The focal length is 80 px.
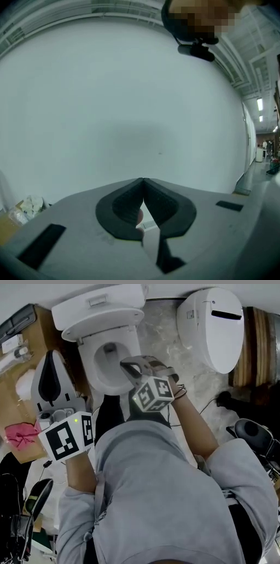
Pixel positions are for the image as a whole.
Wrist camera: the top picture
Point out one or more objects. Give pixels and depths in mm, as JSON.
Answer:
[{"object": "bare white wall", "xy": [101, 99], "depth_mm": 382}]

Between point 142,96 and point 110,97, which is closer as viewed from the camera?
point 110,97

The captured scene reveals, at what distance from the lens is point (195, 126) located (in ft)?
1.803

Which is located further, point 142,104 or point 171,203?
point 142,104

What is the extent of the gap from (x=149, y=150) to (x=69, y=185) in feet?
1.520

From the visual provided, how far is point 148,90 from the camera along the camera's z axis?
457mm

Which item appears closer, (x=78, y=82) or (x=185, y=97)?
(x=78, y=82)

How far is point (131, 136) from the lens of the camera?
16.39 inches

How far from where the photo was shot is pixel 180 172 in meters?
0.489

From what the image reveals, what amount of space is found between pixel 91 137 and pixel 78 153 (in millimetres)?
104

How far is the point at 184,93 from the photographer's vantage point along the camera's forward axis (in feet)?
1.780

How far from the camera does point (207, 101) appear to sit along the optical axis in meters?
0.633

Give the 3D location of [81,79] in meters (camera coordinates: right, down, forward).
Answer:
(-0.340, -0.352, 0.349)

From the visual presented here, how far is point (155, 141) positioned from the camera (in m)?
0.451

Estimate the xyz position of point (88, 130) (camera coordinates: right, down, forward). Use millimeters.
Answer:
(-250, -46, 359)

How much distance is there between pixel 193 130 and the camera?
1.770 ft

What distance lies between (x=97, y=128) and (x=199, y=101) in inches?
31.89

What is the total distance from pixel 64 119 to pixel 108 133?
0.246 meters
